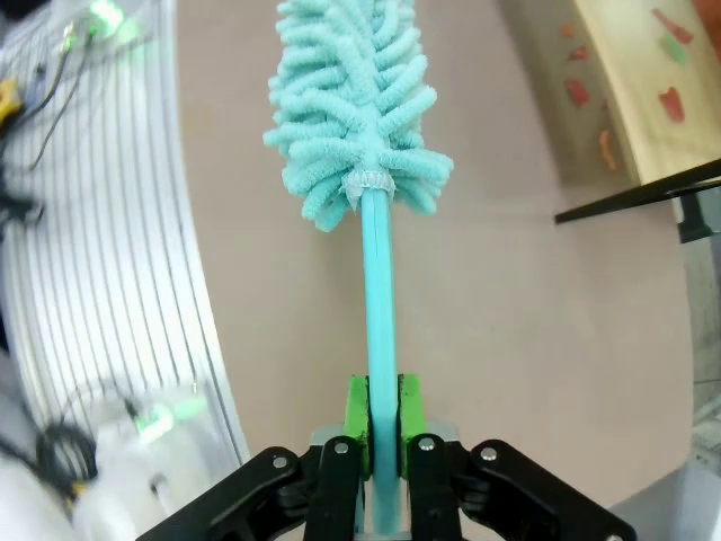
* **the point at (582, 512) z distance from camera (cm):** 7.0
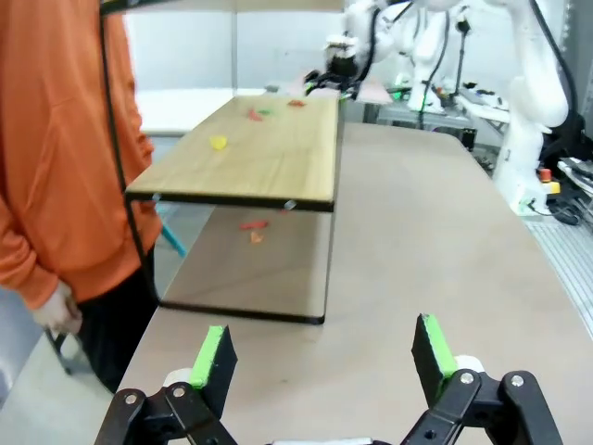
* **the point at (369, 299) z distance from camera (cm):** 40.7
